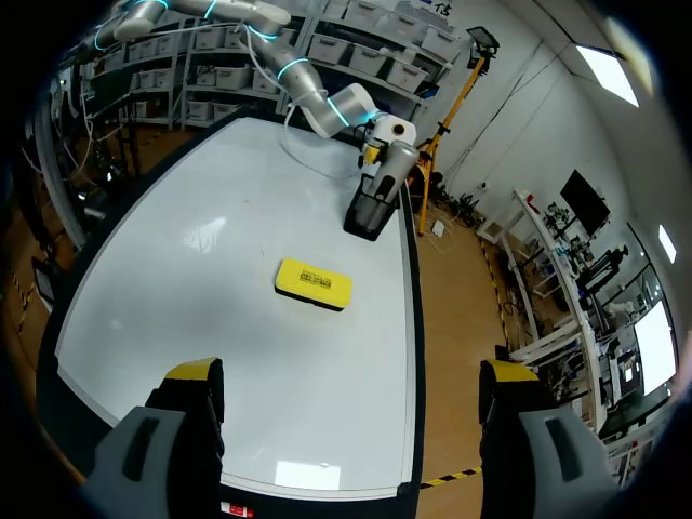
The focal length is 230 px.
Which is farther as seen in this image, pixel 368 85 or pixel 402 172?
pixel 368 85

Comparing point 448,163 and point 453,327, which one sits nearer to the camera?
point 453,327

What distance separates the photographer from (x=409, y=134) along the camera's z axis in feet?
1.29

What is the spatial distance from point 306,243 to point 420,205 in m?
1.94

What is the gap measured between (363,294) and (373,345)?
0.09m

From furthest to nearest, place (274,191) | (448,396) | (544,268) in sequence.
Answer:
1. (544,268)
2. (448,396)
3. (274,191)

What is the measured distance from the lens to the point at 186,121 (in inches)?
63.69

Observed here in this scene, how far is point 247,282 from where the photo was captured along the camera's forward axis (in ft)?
1.02

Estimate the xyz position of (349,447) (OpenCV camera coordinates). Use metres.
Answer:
(-0.002, 0.233, 0.223)

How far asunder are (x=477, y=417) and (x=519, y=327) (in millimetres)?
1142

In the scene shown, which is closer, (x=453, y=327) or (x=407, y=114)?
(x=453, y=327)

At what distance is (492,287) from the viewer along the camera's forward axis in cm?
192.2

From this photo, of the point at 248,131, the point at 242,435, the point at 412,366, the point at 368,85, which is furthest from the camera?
the point at 368,85

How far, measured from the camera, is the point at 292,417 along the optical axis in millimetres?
226

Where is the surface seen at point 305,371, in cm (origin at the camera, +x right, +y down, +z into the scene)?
(-6.0, 13.8, 26.9)

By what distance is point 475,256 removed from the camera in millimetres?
2096

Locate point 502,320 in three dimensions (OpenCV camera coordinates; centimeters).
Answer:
(136.8, 50.7, 169.9)

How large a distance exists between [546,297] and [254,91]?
4.29 meters

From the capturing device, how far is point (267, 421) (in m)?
0.21

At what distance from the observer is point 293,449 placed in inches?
7.90

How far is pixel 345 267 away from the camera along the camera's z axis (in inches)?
15.50

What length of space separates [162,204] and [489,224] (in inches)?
109.42

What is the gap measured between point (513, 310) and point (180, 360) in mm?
2495
